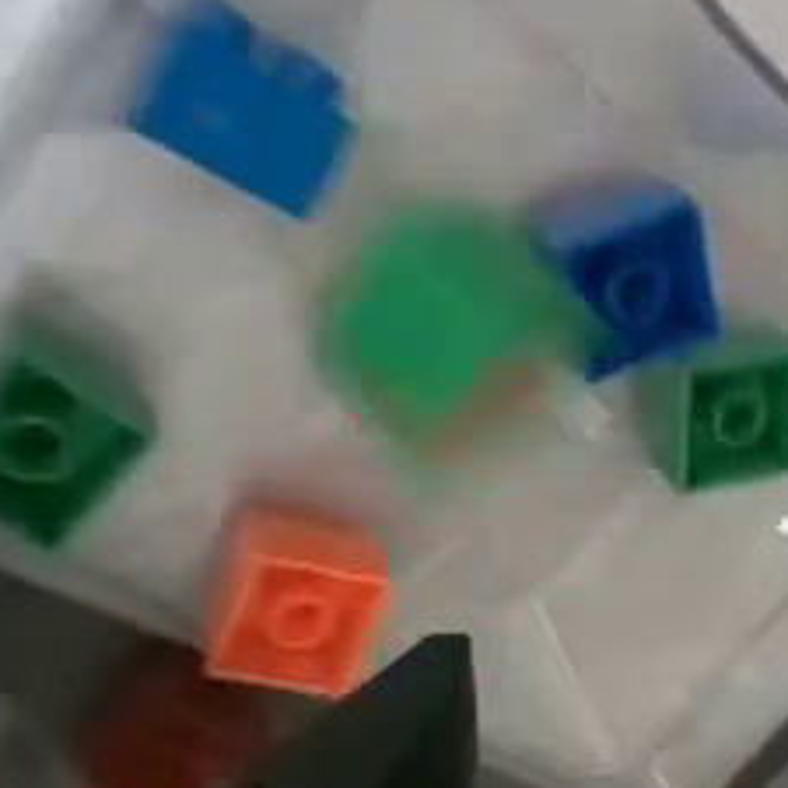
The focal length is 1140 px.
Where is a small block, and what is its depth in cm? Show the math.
Pixel: (295, 597)
Edges: (273, 687), (322, 511)
Size in the image = √((322 - 273)² + (687 - 511)²) = 183 px
True size ≈ 4.1 cm
Distance = focal length × true size / size in the image = 1140 × 4.1 / 183 = 25.5 cm
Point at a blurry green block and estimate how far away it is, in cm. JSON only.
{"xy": [443, 309], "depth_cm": 25.0}
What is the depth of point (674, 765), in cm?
35.0
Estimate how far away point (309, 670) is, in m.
0.25
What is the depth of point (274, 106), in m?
0.18
